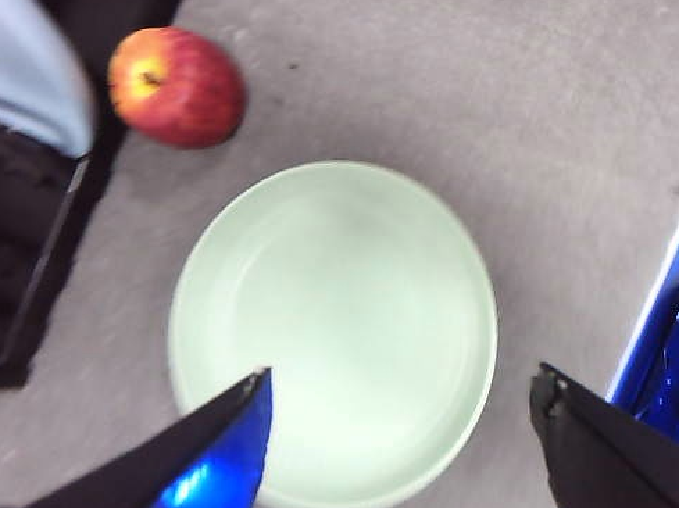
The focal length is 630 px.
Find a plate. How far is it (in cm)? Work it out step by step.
Pixel: (339, 278)
Opposite edges: (229, 205), (446, 466)
Apparent size = sqrt((446 - 229)^2 + (466 - 205)^2) = 339 px
Physical size: about 19.7 cm
Depth = focal length * physical size / apparent size = 630 * 19.7 / 339 = 36.6 cm
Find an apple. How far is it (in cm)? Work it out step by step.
Pixel: (175, 85)
Opposite edges: (152, 136), (202, 36)
Apparent size = sqrt((202 - 152)^2 + (136 - 36)^2) = 112 px
Physical size: about 6.5 cm
Depth = focal length * physical size / apparent size = 630 * 6.5 / 112 = 36.6 cm
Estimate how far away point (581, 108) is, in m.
0.353
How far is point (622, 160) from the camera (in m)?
0.343
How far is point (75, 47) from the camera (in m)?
0.461
